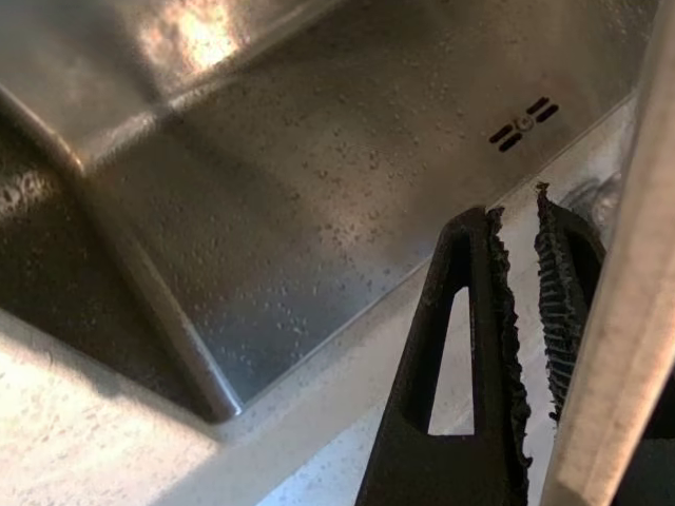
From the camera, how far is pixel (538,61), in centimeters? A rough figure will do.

About 43 centimeters

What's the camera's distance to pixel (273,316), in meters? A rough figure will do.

About 0.40 meters

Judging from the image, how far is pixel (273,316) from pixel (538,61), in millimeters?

About 237 millimeters

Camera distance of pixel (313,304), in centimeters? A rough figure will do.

About 40 centimeters

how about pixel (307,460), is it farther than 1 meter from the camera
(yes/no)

No

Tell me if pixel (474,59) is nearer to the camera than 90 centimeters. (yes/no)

Yes

